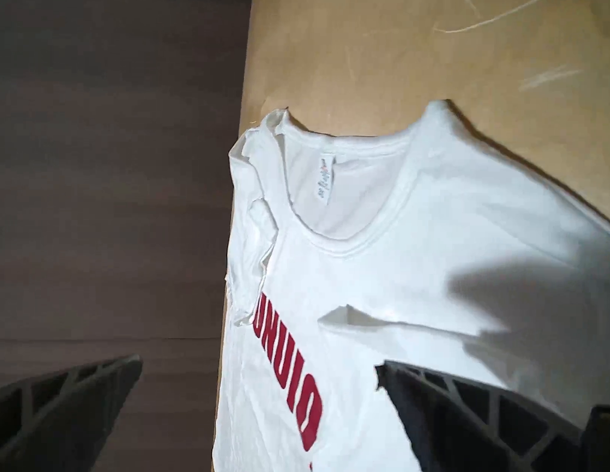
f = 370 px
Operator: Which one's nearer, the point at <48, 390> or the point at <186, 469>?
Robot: The point at <48, 390>
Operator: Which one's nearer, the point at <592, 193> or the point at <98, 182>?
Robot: The point at <592, 193>
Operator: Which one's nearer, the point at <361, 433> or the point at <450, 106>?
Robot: The point at <450, 106>
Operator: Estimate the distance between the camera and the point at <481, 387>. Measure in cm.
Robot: 8.2 cm
